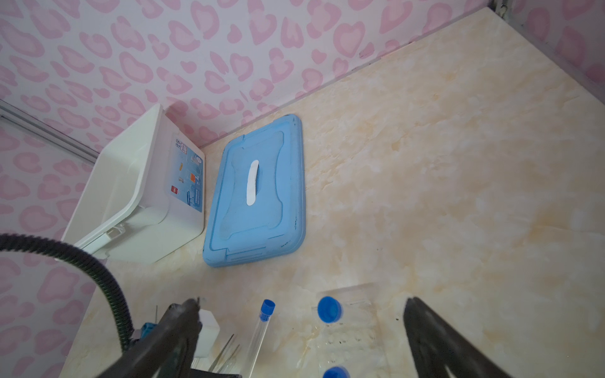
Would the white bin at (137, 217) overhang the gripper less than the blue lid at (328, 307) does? No.
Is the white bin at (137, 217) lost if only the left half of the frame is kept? No.
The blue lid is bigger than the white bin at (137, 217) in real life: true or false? False.
